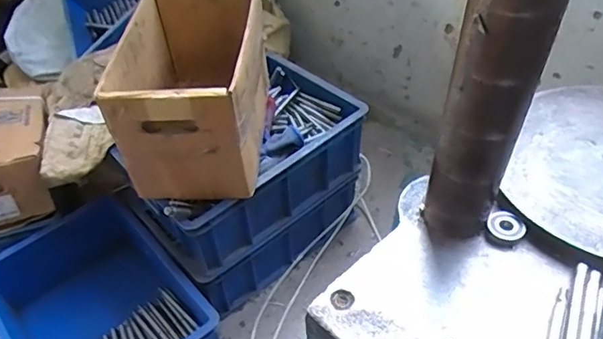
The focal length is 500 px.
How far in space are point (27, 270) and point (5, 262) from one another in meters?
0.05

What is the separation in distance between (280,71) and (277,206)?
0.30 m

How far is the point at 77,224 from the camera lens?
37.68 inches

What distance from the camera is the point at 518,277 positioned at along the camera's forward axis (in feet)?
1.56

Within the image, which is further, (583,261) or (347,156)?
(347,156)

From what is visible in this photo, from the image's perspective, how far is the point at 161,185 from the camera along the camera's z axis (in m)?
0.78

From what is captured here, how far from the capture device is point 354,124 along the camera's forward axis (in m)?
0.90

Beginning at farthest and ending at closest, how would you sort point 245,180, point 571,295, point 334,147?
point 334,147 > point 245,180 > point 571,295

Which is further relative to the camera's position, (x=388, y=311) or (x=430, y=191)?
(x=430, y=191)

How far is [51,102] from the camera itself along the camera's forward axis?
100.3 centimetres

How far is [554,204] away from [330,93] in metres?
0.54

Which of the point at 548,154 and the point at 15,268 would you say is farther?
the point at 15,268

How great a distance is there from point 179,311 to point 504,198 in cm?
63.8

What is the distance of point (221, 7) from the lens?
0.85 m

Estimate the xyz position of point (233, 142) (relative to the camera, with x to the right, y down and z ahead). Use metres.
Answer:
(-0.094, -0.037, 0.687)

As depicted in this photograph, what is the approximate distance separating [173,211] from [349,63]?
0.83 m

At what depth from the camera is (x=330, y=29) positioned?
4.525 feet

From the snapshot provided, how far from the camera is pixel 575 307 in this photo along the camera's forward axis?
439 millimetres

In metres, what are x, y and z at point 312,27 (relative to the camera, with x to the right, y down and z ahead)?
(0.030, -0.401, 1.461)

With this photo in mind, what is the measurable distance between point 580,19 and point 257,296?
2.488 ft

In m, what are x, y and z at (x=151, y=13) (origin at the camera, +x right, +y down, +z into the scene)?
(-0.250, -0.259, 0.839)

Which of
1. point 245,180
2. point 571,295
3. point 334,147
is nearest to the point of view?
point 571,295

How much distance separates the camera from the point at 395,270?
1.608 feet
